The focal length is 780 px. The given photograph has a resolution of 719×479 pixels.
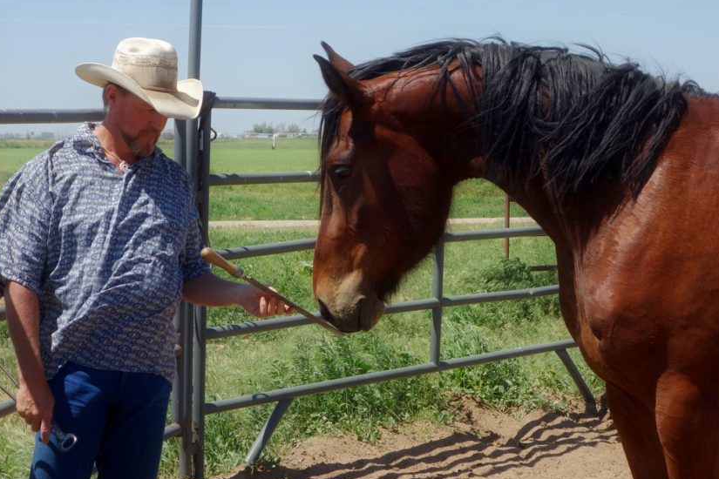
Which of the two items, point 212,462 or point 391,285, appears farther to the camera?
point 212,462

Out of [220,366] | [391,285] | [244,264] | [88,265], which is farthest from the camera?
[244,264]

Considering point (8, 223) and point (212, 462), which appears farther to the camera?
point (212, 462)

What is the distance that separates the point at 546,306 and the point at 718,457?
4.68 meters

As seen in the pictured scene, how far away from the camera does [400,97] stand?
7.56 feet

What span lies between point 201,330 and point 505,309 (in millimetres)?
3581

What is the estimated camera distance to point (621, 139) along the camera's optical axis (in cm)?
219

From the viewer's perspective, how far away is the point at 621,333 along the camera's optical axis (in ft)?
6.84

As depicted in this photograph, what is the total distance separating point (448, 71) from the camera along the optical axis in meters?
2.33

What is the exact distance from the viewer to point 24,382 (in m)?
1.97

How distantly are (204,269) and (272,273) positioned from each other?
17.3 ft

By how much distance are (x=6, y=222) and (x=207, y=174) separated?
1417 millimetres

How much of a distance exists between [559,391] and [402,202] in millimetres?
3198

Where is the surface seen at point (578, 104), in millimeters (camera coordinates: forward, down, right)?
(2222, -380, 617)

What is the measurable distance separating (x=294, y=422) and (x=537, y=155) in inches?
98.0

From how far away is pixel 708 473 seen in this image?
2.10 metres

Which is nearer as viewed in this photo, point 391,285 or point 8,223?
point 8,223

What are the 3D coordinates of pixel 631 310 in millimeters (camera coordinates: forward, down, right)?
(2062, 187, 714)

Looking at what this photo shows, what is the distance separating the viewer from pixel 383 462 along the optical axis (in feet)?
13.3

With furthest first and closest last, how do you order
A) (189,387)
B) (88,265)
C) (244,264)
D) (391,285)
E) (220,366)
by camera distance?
(244,264)
(220,366)
(189,387)
(391,285)
(88,265)

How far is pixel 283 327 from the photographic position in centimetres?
376

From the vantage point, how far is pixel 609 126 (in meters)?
2.20

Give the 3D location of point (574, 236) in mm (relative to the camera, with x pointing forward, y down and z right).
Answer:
(2275, -9, 623)
